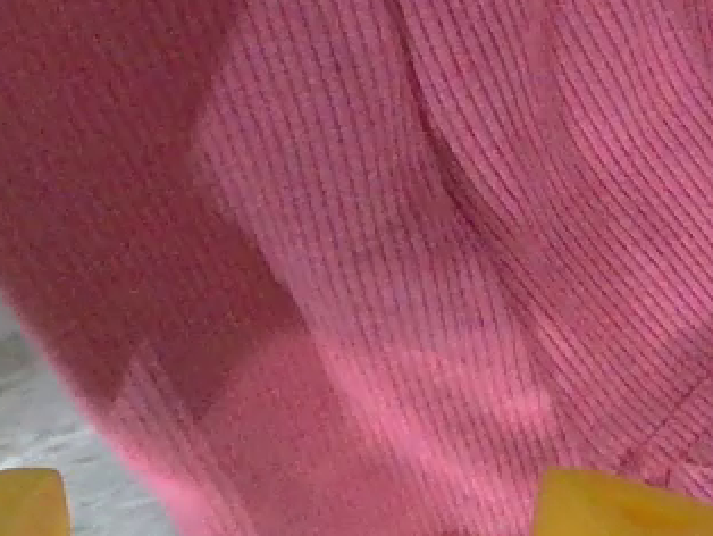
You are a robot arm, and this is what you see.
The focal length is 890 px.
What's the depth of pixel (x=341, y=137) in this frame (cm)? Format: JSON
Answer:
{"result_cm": 9.7}
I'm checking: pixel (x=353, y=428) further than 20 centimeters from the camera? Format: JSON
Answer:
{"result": false}
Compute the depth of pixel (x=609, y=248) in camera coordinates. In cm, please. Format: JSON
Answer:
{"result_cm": 12.3}
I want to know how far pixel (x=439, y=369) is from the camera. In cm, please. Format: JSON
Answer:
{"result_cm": 11.7}
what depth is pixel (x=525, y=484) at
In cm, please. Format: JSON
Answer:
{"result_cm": 13.1}
